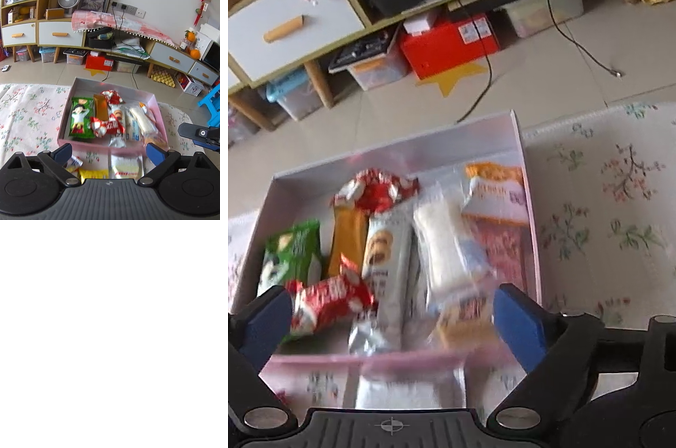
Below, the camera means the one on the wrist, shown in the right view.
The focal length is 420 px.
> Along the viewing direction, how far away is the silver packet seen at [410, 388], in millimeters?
274
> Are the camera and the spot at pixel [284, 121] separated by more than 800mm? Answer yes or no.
Yes.
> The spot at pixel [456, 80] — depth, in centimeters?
101.6
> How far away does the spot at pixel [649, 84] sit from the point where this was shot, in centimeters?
78.2
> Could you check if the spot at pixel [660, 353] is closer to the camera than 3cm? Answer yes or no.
No.
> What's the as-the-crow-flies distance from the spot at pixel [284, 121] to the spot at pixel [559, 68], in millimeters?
833
